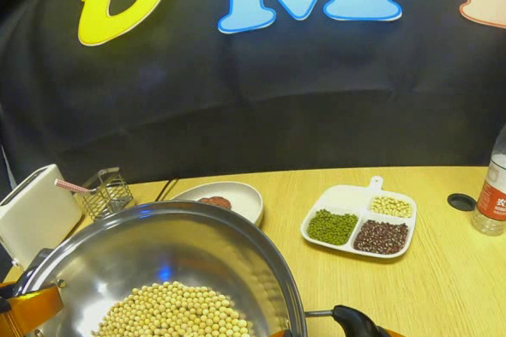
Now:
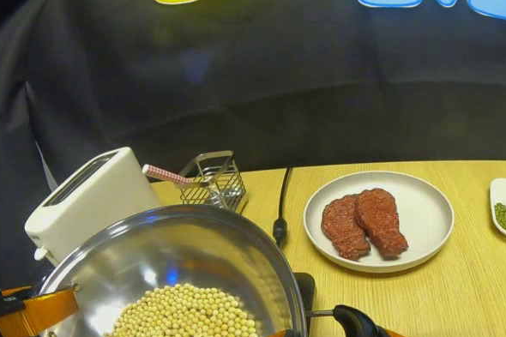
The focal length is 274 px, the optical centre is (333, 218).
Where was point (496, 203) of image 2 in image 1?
[319, 209]
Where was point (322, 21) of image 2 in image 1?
[191, 52]
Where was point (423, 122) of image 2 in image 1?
[280, 134]
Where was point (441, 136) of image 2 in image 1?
[300, 147]
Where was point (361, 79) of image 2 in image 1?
[222, 100]
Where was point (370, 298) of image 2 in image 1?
hidden
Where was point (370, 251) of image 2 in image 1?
hidden
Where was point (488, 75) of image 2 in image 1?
[344, 82]
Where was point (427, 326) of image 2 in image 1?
hidden
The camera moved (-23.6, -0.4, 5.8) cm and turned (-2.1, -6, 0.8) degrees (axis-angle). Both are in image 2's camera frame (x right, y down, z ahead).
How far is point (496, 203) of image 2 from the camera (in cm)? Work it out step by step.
In image 1: (319, 209)
Lens distortion: too large to triangulate
Depth by eye ≈ 38.2 cm
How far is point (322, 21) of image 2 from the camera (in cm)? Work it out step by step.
In image 1: (191, 52)
Lens distortion: too large to triangulate
Depth by eye ≈ 36.9 cm
